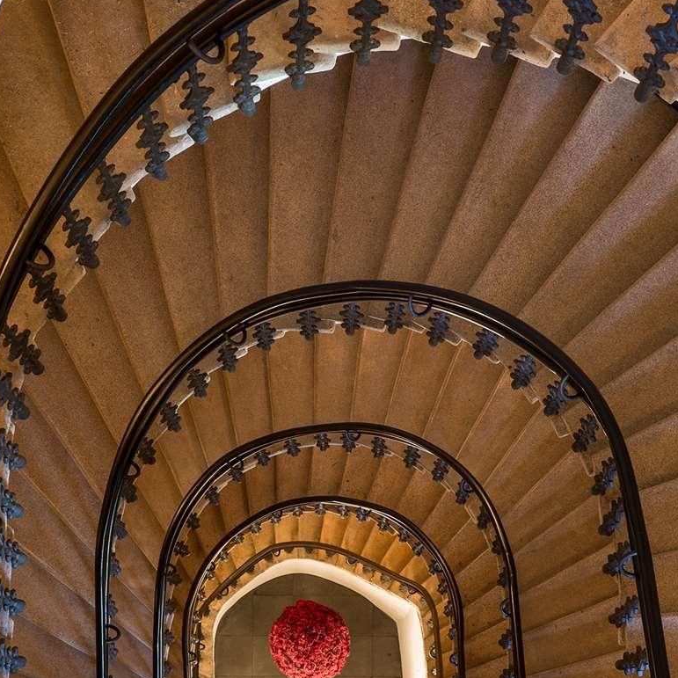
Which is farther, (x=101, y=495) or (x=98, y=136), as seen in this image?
(x=101, y=495)

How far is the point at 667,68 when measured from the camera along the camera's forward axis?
2.92 meters

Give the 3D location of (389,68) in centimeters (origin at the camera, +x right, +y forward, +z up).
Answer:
(24, 475, 131)

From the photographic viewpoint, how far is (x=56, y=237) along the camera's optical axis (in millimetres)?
3367

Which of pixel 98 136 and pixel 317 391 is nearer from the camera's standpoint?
pixel 98 136

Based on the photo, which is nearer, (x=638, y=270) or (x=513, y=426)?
(x=638, y=270)

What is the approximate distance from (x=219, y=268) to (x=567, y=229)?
173 cm

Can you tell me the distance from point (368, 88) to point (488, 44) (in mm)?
1310

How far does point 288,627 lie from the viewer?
9.94 meters

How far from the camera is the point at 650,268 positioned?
14.1 ft

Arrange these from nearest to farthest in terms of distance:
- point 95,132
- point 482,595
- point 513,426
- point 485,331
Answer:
point 95,132 → point 485,331 → point 513,426 → point 482,595

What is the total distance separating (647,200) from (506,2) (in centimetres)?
158

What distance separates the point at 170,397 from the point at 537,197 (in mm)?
1913

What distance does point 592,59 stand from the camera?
134 inches

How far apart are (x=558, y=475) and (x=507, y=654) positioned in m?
1.05

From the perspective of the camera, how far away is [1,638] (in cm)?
304

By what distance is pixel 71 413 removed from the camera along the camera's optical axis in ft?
15.9

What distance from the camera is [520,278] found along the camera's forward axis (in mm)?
4729

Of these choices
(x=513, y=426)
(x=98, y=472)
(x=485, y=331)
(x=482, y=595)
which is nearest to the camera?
(x=485, y=331)

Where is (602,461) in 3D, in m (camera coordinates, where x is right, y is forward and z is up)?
(1.06, 3.96, -0.49)

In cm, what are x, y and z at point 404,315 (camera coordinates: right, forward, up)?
(31, 462, 11)

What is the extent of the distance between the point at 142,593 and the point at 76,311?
2.33 m

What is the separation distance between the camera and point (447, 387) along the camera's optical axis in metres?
6.22
